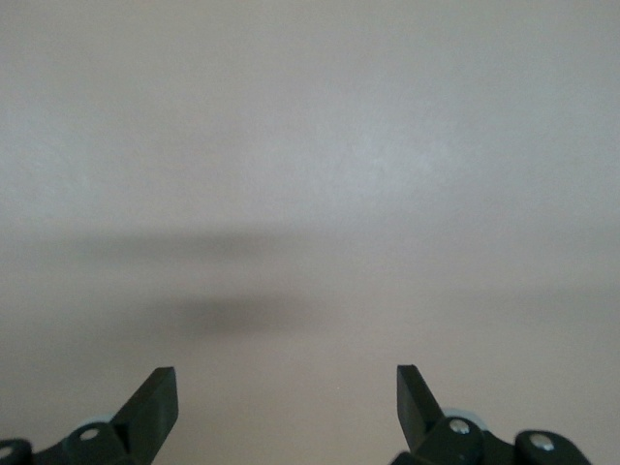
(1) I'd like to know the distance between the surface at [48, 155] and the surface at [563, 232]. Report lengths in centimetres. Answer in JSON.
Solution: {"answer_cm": 57}
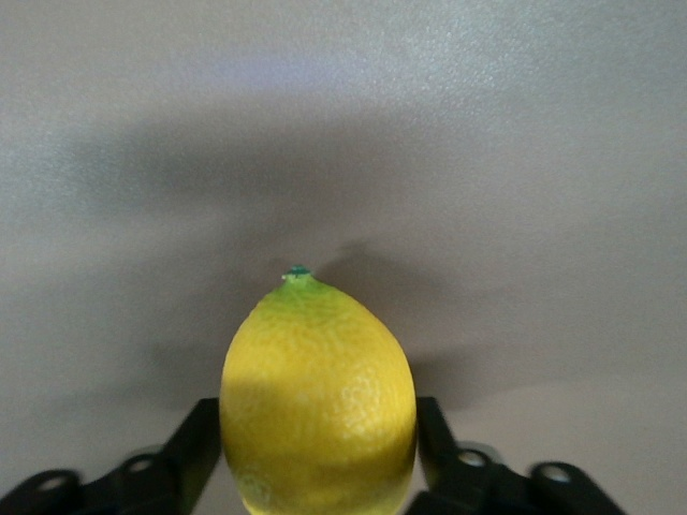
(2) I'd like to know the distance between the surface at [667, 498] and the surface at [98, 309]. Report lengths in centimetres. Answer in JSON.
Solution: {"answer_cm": 27}
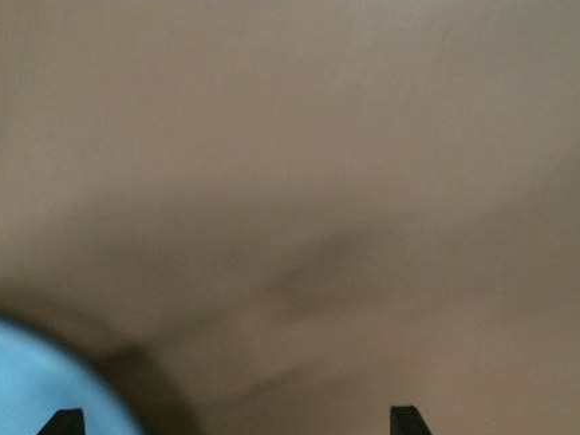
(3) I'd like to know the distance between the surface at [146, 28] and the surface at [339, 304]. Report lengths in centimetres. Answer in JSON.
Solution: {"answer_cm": 14}
